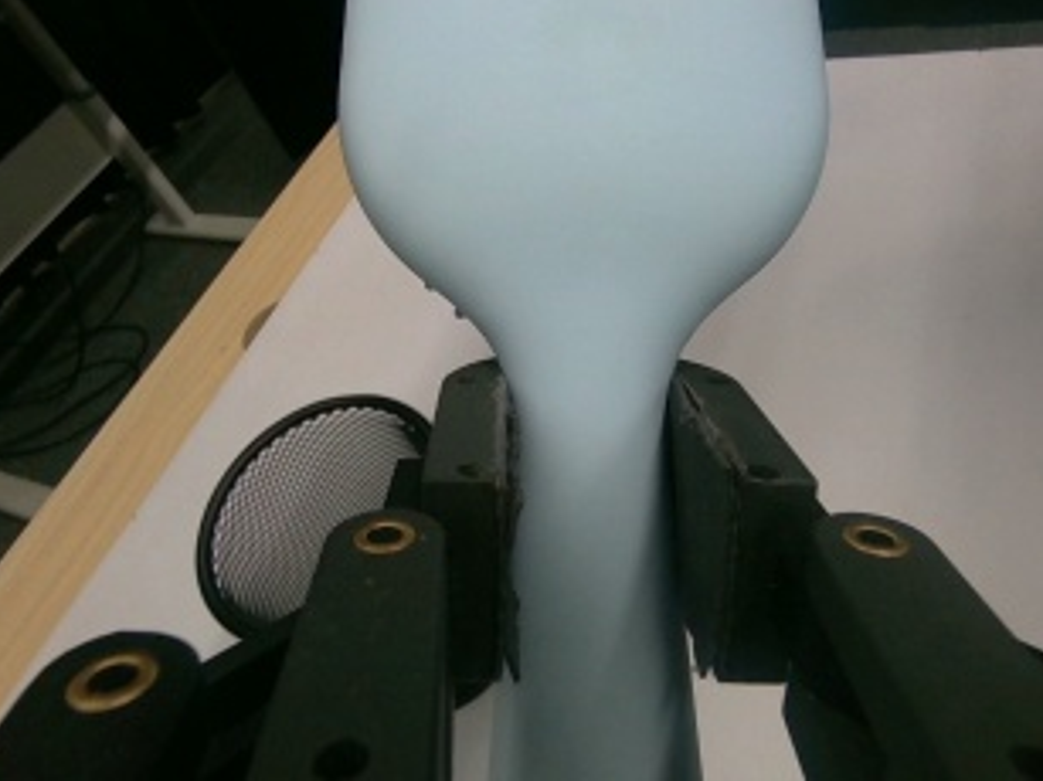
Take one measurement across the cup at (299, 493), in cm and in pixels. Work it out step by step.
Actual size ≈ 8.6 cm
Edge pixels: (207, 602), (381, 398)
Size in pixels = √((381 - 207)² + (602 - 398)²) = 268 px
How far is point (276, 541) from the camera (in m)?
0.269
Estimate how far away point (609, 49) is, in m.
0.085
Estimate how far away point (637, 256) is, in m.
0.089
